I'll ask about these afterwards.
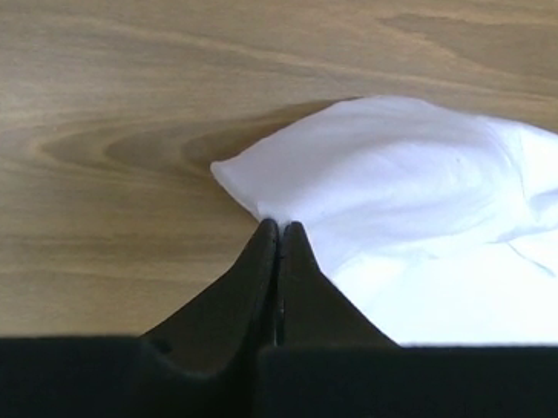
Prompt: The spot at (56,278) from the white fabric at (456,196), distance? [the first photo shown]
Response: 201mm

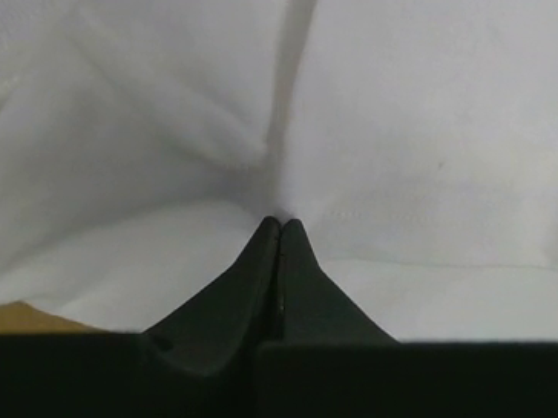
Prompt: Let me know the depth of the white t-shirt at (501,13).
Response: 141mm

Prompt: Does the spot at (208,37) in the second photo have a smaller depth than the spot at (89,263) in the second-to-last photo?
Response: yes

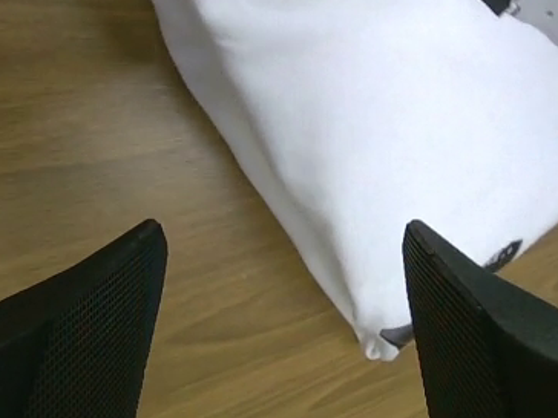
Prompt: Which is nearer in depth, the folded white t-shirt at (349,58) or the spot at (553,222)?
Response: the folded white t-shirt at (349,58)

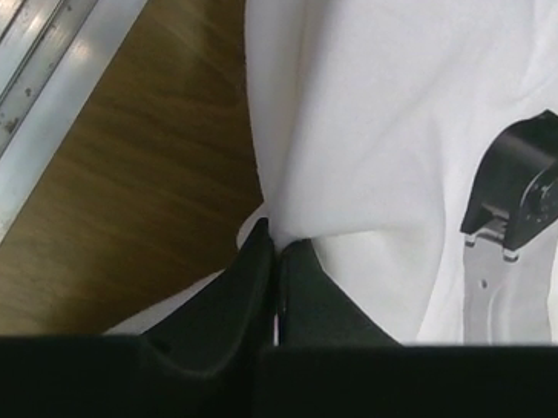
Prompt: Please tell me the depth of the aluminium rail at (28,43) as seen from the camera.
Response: 189mm

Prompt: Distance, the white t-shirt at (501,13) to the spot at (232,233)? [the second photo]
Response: 89mm

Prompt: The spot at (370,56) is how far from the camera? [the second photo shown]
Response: 140mm

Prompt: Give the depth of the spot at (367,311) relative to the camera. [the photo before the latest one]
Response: 229mm

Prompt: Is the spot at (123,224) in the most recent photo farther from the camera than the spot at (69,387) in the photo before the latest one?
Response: yes

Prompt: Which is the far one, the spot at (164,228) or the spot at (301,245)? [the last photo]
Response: the spot at (164,228)

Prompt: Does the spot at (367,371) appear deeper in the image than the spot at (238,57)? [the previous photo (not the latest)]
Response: yes

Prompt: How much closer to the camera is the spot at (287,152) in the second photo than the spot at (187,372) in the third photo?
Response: 100mm

